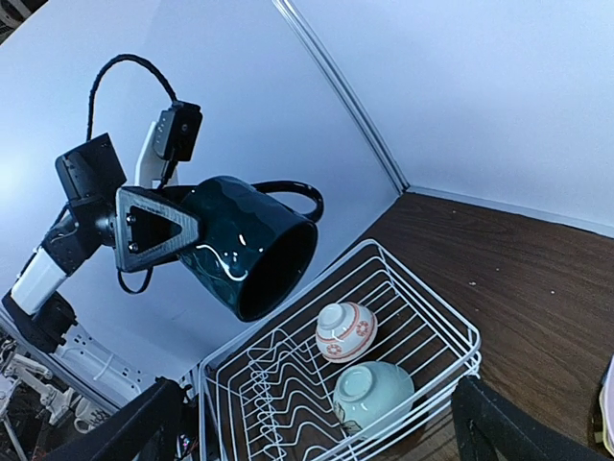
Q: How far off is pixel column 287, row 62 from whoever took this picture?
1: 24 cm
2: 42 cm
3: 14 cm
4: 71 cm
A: 4
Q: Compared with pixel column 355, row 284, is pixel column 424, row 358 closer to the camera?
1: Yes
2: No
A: 1
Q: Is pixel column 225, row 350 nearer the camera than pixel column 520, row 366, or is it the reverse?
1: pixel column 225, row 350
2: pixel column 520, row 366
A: 2
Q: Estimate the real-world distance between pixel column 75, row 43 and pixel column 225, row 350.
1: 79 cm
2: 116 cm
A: 1
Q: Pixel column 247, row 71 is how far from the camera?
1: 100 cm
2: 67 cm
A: 2
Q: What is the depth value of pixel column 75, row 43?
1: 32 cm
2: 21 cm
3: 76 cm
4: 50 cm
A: 4
